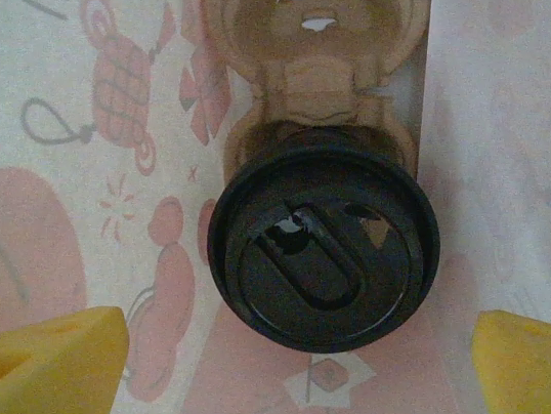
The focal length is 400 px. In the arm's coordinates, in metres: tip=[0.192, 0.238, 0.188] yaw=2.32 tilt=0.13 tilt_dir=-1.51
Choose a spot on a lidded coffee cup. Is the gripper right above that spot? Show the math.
Lidded coffee cup: pixel (322, 246)
Going straight down, the gripper lands at: (312, 231)
Offset right in the image ≈ 0.003 m
Offset up in the image ≈ -0.006 m
Image right, in the arm's axes = (cos(yaw), sin(yaw)) = (cos(2.32), sin(2.32)) = (-0.681, 0.732)
Image up, in the arm's axes = (-sin(yaw), cos(yaw)) = (-0.732, -0.681)
Move = offset right · image right + offset up · image up = 0.003 · (-0.681, 0.732) + (-0.006) · (-0.732, -0.681) = (0.002, 0.006) m
Goal = tip + move = (0.192, 0.238) + (0.002, 0.006) = (0.194, 0.244) m
Length of the move = √(0.002² + 0.006²) = 0.006 m
Lined up (within 0.02 m)? 0.006 < 0.02, so yes
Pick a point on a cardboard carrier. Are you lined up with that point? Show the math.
Cardboard carrier: pixel (316, 30)
Going straight down, the gripper lands at: (312, 231)
Offset right in the image ≈ -0.007 m
Offset up in the image ≈ 0.061 m
Image right, in the arm's axes = (cos(yaw), sin(yaw)) = (cos(2.32), sin(2.32)) = (-0.681, 0.732)
Image up, in the arm's axes = (-sin(yaw), cos(yaw)) = (-0.732, -0.681)
Move = offset right · image right + offset up · image up = -0.007 · (-0.681, 0.732) + 0.061 · (-0.732, -0.681) = (-0.040, -0.047) m
Goal = tip + move = (0.192, 0.238) + (-0.040, -0.047) = (0.152, 0.191) m
Length of the move = √((-0.040)² + (-0.047)²) = 0.062 m
Lined up (within 0.02 m)? 0.062 ≥ 0.02, so no
